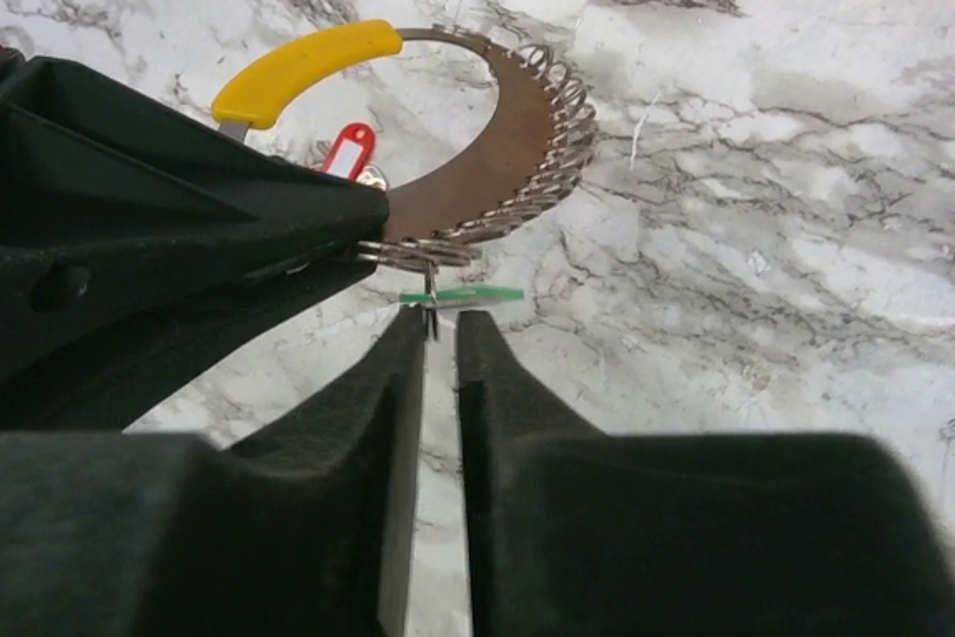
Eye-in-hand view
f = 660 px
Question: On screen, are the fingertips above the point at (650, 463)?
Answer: Yes.

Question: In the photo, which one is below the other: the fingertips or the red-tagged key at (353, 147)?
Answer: In the photo, the fingertips are below the red-tagged key at (353, 147).

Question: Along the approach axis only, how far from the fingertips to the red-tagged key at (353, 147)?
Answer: For the fingertips to be even with the red-tagged key at (353, 147), the arm must advance 0.195 metres.

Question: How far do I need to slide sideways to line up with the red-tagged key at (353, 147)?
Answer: Measured left/right from the fingertips, the red-tagged key at (353, 147) sits 0.057 metres to the left.

